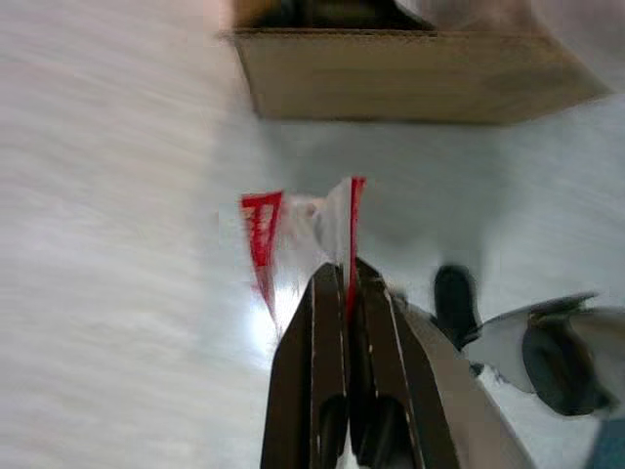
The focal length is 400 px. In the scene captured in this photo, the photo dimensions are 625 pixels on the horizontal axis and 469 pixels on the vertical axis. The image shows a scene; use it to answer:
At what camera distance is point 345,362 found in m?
0.072

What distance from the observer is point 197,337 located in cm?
62.9

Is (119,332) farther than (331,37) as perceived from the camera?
Yes

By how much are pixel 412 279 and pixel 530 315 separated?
25.0 centimetres

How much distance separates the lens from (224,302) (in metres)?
0.629

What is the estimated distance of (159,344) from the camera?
0.620 metres

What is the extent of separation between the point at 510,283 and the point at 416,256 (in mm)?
162

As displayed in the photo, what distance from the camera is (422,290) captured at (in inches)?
24.91

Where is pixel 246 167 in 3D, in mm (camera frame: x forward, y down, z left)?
(593, -97, 103)

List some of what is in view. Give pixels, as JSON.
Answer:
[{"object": "box wall", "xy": [411, 73]}]

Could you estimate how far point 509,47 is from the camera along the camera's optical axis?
333 millimetres

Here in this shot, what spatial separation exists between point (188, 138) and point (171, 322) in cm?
28.6

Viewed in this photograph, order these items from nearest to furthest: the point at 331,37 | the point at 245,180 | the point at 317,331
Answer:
1. the point at 317,331
2. the point at 331,37
3. the point at 245,180

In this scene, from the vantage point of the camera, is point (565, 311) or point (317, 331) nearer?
point (317, 331)

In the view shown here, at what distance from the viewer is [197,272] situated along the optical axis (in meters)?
0.621

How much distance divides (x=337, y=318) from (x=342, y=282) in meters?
0.013

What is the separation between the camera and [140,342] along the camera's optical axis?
24.10 inches

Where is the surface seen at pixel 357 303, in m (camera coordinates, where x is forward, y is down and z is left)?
(0.085, 0.015, -0.009)
